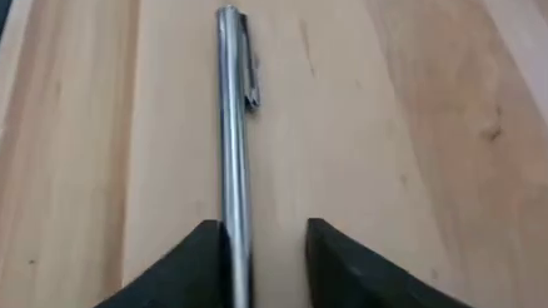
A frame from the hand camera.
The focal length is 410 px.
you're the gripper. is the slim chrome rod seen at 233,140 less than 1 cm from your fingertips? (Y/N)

N

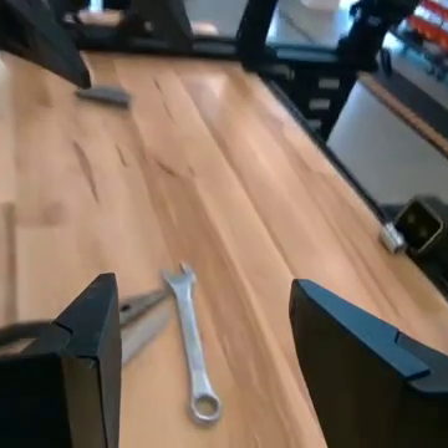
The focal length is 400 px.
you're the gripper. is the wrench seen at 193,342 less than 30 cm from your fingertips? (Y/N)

Y

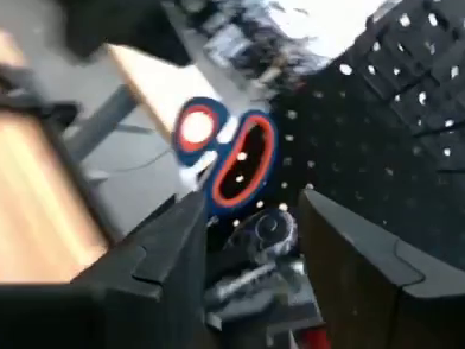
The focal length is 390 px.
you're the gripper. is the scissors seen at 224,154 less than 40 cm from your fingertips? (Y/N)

Y

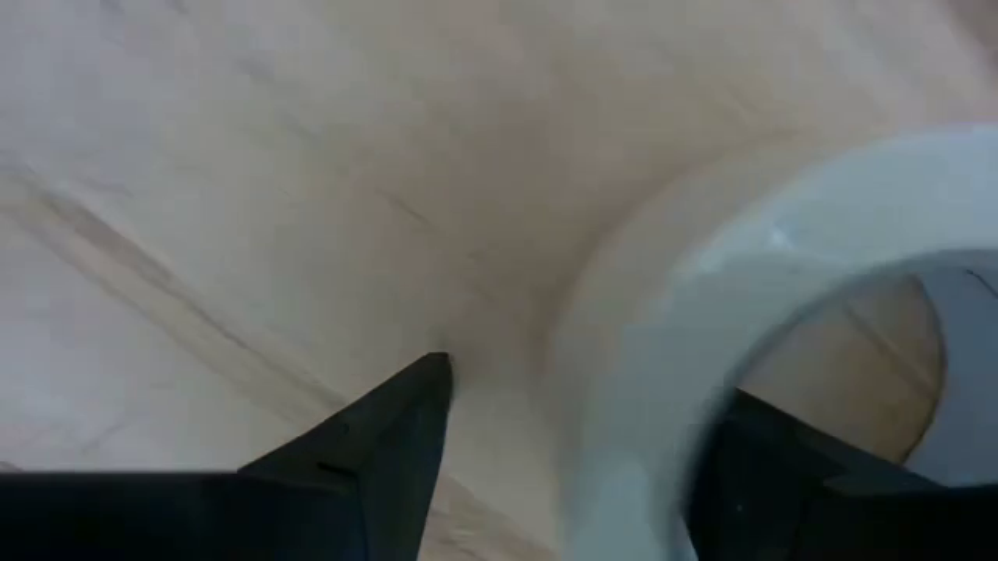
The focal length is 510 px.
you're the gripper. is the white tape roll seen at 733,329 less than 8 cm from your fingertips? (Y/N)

Y

